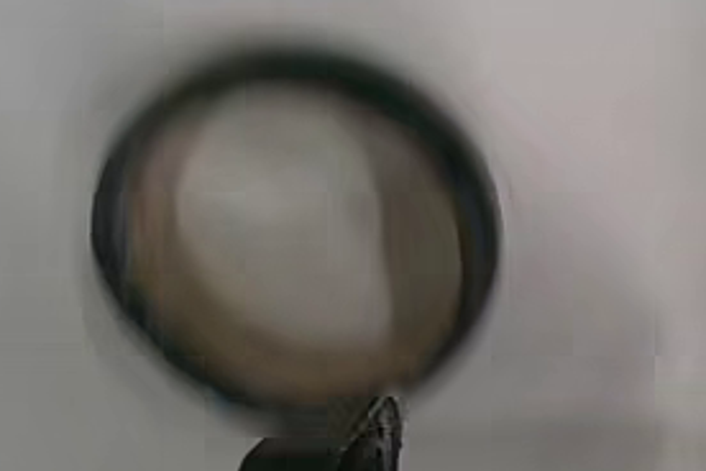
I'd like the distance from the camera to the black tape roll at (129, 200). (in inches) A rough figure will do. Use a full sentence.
The black tape roll at (129, 200) lies at roughly 4 in from the camera.
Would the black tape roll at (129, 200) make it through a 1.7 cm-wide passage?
no
